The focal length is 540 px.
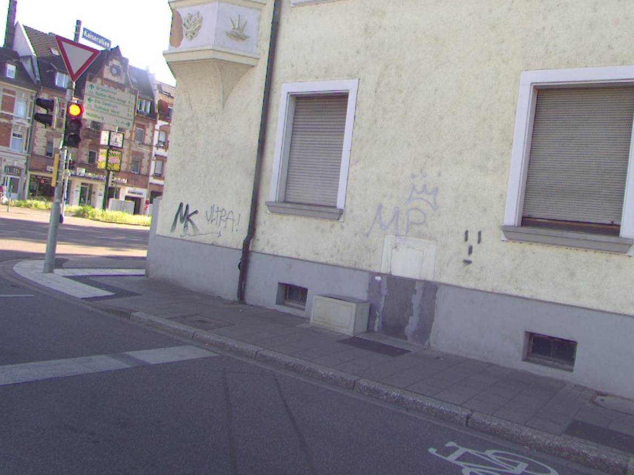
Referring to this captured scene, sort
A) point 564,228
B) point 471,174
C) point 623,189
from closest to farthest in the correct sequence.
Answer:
point 623,189, point 564,228, point 471,174

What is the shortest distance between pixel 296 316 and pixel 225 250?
1.91 metres

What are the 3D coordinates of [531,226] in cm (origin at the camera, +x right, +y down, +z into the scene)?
(273, -13, 658)

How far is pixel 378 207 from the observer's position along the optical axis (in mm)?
7808

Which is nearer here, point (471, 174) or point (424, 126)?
point (471, 174)

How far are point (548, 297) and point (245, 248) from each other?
487 cm

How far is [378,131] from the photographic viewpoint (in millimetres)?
7820

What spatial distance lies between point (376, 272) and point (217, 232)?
338 centimetres

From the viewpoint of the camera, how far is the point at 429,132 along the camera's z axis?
733 cm

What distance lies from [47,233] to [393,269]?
17.1 metres

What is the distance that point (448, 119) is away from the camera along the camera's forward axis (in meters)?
7.17

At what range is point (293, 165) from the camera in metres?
9.02

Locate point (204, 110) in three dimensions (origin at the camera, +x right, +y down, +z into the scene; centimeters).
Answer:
(-203, -226, 1017)

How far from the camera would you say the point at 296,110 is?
29.5 feet

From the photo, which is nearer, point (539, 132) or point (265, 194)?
point (539, 132)

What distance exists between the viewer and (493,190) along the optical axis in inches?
266

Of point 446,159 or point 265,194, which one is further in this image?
point 265,194

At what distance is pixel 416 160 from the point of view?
24.4 ft

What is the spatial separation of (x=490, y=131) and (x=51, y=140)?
201ft

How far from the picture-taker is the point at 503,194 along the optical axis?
6.67 m

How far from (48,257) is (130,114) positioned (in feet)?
14.7

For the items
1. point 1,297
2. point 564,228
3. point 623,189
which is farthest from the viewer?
point 1,297

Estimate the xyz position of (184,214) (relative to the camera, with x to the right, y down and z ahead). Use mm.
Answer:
(-2430, -402, 10347)
